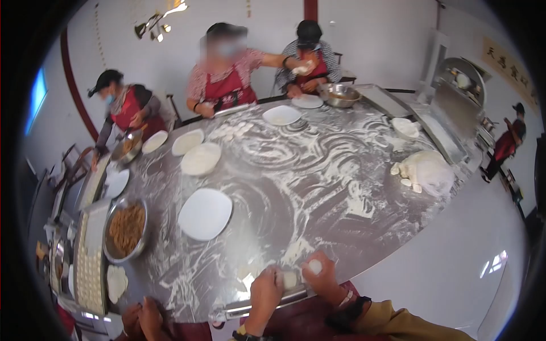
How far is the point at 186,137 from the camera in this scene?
75.1 cm

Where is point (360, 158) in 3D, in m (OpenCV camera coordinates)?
(0.312, -0.074, 0.652)

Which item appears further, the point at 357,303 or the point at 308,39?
the point at 308,39

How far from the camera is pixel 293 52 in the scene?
91.3cm

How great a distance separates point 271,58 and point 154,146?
0.826m

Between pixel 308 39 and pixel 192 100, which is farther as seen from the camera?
pixel 192 100

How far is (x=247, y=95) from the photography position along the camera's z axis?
43.15 inches

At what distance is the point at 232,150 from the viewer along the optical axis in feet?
2.319

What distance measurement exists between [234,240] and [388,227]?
0.472 m

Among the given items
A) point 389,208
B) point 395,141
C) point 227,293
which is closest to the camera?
point 227,293

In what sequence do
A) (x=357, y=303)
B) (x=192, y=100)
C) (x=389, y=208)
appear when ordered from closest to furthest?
1. (x=357, y=303)
2. (x=389, y=208)
3. (x=192, y=100)

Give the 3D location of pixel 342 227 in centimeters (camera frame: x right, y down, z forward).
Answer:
(17.5, 14.9, 48.1)

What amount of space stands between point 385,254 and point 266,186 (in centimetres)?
44.3

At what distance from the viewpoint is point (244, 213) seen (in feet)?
1.726

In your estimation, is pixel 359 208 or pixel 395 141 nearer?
pixel 359 208

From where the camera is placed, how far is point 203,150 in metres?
0.623

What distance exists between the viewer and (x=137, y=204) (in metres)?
0.513

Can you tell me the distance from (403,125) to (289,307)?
0.929 metres

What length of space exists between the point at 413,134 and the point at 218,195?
92.9 centimetres

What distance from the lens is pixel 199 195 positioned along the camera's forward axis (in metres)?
0.569

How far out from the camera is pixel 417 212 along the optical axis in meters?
0.476

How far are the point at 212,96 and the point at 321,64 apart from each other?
731 millimetres

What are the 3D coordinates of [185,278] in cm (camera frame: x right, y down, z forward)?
(-28.7, 29.9, 38.9)
